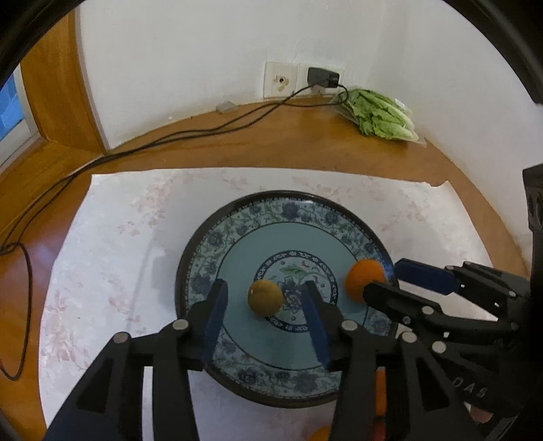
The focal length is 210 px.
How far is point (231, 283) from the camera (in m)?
0.152
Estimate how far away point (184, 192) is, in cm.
21.3
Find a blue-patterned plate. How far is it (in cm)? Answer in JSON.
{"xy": [285, 237], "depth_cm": 17.9}
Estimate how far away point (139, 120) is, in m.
0.273
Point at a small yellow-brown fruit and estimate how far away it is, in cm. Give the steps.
Location: (264, 297)
Edge pixels: (247, 300), (282, 294)
Apparent span = sqrt((282 - 247)**2 + (300 - 294)**2) = 36 px
Physical span ~ 2.3 cm
Depth = focal length * physical span / apparent span = 210 * 2.3 / 36 = 13.4 cm
